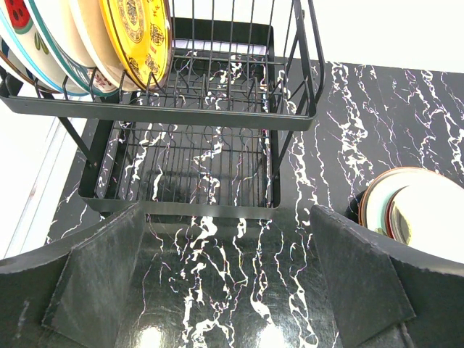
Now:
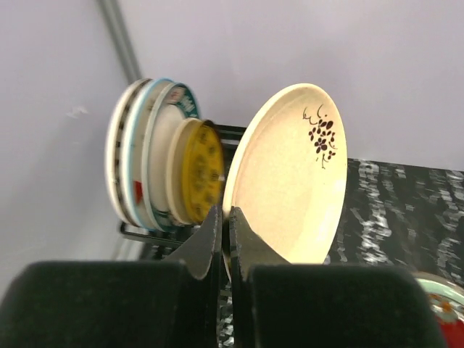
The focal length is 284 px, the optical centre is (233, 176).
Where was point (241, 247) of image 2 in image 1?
on the gripper
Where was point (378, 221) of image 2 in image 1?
[355, 123]
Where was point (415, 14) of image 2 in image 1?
out of view
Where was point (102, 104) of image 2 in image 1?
out of view
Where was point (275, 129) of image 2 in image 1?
out of view
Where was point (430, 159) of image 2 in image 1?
[403, 57]
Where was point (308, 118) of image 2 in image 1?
out of view
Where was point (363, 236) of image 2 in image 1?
[341, 139]
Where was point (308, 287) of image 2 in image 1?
on the gripper
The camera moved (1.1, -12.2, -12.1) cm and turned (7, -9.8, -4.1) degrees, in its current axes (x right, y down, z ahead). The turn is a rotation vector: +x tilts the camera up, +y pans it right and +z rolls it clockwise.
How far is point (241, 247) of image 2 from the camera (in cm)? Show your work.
Match in image 1: it moves with the camera, so can't triangulate
Depth ≈ 8.9 cm
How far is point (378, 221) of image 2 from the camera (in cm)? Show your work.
Match in image 1: (355, 123)
Lens distortion: small
Without the rotation = (355, 123) rotated by (-7, 9.8, 4.1) degrees = (418, 166)
Disparity in y = 166 − 221 = -55 px
Pixels from centre = 166 − 176 = -10 px
Depth = (focal length × move down − pixels from centre × move ahead) ÷ disparity = (284 × (-12.2) − (-10) × (-12.1)) ÷ (-55) = (-3464.8 − 121) ÷ (-55) = -3585.8 ÷ (-55) = 65.2 cm
